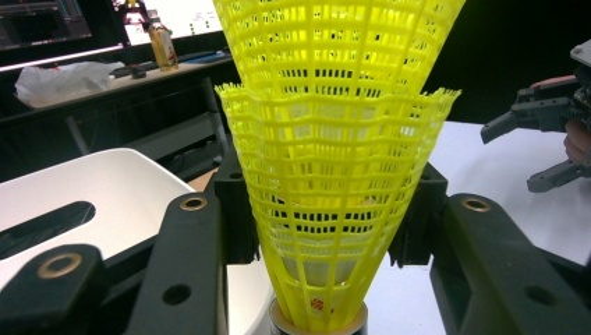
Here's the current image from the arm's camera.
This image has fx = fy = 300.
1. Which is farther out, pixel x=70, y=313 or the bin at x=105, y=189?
bin at x=105, y=189
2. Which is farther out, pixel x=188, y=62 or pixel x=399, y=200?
pixel x=188, y=62
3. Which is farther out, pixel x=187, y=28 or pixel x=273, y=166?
pixel x=187, y=28
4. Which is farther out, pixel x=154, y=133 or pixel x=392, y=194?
pixel x=154, y=133
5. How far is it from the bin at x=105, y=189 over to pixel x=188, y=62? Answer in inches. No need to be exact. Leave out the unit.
56
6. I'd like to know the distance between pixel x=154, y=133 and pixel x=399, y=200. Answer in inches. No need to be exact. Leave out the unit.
76
